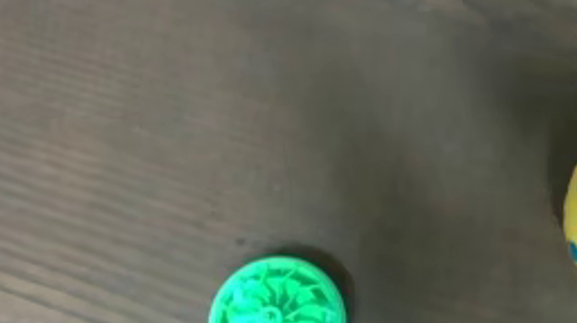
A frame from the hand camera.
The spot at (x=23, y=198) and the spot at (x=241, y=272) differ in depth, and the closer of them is the spot at (x=241, y=272).
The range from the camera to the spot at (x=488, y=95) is 320 mm.
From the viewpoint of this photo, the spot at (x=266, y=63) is 341 mm away.
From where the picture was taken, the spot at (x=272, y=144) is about 328 mm away.
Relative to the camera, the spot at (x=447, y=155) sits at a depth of 314 mm.
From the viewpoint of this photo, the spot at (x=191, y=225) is 321 mm away.
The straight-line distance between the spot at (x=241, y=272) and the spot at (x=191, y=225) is 44 mm.
